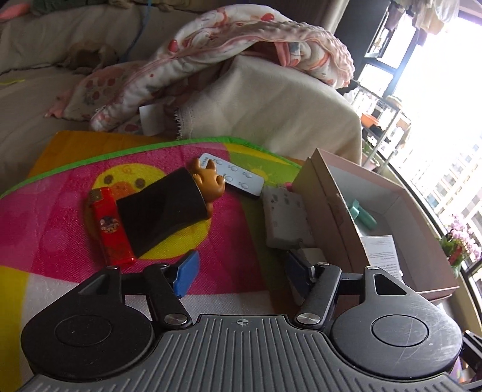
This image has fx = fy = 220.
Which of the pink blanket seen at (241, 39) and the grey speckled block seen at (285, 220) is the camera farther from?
It's the pink blanket.
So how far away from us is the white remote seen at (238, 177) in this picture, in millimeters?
It's 266 millimeters away.
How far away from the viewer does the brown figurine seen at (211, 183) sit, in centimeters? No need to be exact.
20 centimeters.
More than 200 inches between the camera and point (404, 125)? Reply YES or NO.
NO
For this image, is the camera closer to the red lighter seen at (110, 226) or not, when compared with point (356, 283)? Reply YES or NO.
NO
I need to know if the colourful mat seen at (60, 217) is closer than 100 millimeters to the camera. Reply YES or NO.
NO
